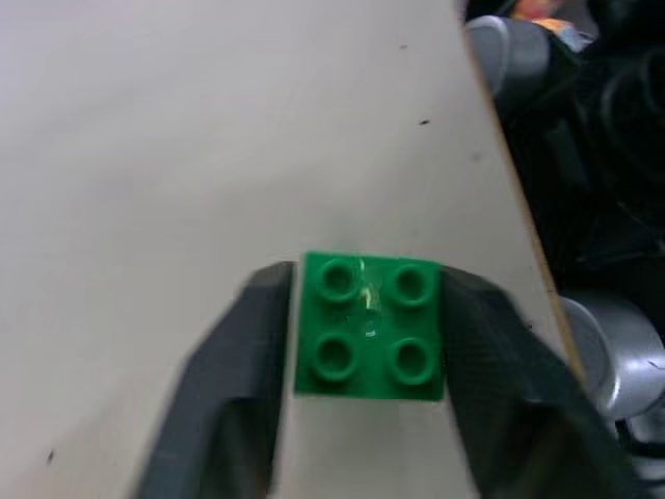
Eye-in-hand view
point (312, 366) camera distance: 8.6 centimeters
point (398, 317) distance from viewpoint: 9.0 centimeters
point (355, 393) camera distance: 8.6 centimeters
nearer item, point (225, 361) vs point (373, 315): point (225, 361)
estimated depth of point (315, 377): 8.7 centimeters
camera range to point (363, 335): 8.8 centimeters
